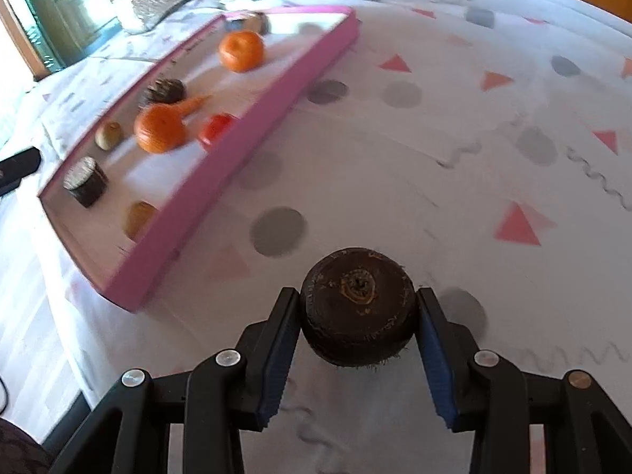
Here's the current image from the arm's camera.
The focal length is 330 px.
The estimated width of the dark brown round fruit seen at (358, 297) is 4 cm.
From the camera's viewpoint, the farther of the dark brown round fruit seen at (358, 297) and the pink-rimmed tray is the pink-rimmed tray.
